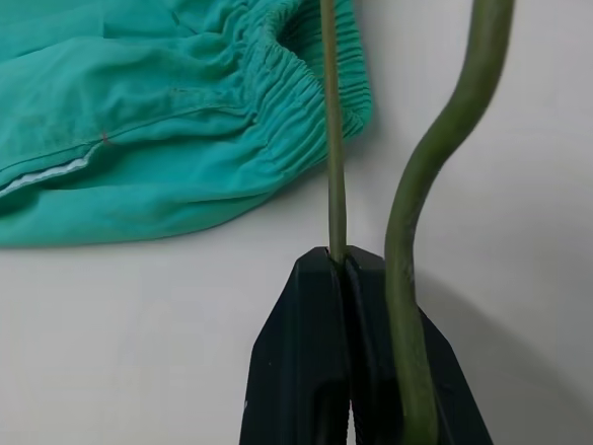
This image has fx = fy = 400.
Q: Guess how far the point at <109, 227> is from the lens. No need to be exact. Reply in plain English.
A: The photo places the point at <109, 227> at a depth of 13 centimeters.
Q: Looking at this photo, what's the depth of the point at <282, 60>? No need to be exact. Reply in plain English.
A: The depth at the point at <282, 60> is 11 centimeters.
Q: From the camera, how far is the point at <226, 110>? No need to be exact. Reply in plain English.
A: The range from the camera to the point at <226, 110> is 12 centimeters.
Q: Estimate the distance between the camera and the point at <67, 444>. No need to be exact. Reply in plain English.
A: The point at <67, 444> lies at roughly 13 centimeters from the camera.
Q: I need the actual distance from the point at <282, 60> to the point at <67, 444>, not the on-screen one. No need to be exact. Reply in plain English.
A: The vector from the point at <282, 60> to the point at <67, 444> has a length of 14 centimeters.
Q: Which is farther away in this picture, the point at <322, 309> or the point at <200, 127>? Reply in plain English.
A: Checking the point at <322, 309> against the point at <200, 127>, the farther from the camera turns out to be the point at <200, 127>.
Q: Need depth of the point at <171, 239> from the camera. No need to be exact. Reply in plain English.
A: The range from the camera to the point at <171, 239> is 13 centimeters.
